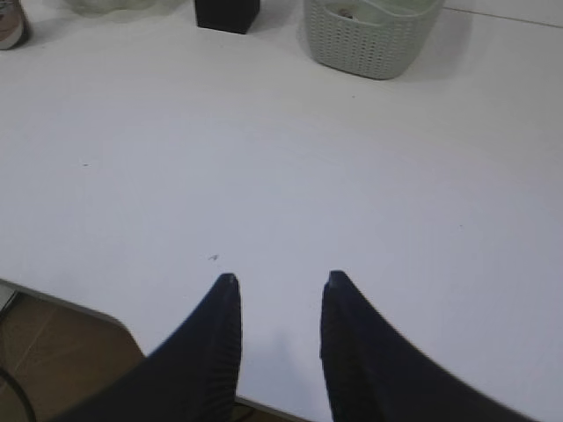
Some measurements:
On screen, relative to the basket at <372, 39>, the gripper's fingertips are lower.
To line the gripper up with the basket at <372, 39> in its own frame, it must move 0.03 meters up.
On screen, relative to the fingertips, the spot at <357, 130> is higher.
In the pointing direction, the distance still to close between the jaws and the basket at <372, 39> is 0.40 meters.
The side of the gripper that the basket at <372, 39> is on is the right.
